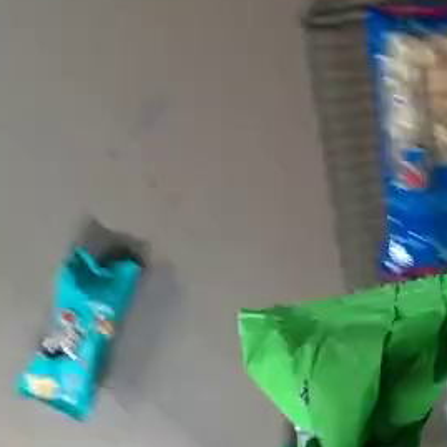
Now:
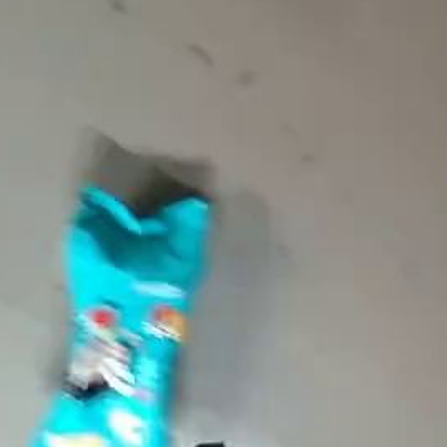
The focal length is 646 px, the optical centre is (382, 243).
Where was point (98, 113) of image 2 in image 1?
[91, 205]
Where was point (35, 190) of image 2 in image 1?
[49, 240]
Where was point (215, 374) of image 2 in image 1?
[130, 362]
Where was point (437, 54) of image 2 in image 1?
[287, 202]
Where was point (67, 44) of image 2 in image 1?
[81, 167]
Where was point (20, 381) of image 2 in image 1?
[19, 344]
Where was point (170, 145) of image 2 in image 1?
[127, 228]
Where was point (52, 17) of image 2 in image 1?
[76, 153]
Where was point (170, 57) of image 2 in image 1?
[134, 182]
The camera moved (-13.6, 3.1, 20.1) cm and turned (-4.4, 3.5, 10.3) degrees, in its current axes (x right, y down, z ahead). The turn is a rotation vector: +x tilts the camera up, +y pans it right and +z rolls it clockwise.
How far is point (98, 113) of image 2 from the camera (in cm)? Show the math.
Same point in image 1: (91, 205)
Lens distortion: small
Without the rotation = (91, 205) rotated by (4.4, -3.5, -10.3) degrees = (34, 212)
Disparity in y = 212 - 113 = 99 px
Pixels from centre = 212 - 243 = -31 px
Depth = (focal length * move down - pixels from centre * move ahead) / disparity = (646 * 3.1 - (-31) * 20.1) / 99 = (2002.6 - (-623.1)) / 99 = 2625.7 / 99 = 26.5 cm
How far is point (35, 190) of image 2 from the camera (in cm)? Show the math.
Same point in image 1: (49, 240)
Lens distortion: small
Without the rotation = (49, 240) rotated by (4.4, -3.5, -10.3) degrees = (-2, 255)
Disparity in y = 255 - 190 = 65 px
Pixels from centre = 255 - 243 = 12 px
Depth = (focal length * move down - pixels from centre * move ahead) / disparity = (646 * 3.1 - 12 * 20.1) / 65 = (2002.6 - 241.2) / 65 = 1761.4 / 65 = 27.1 cm
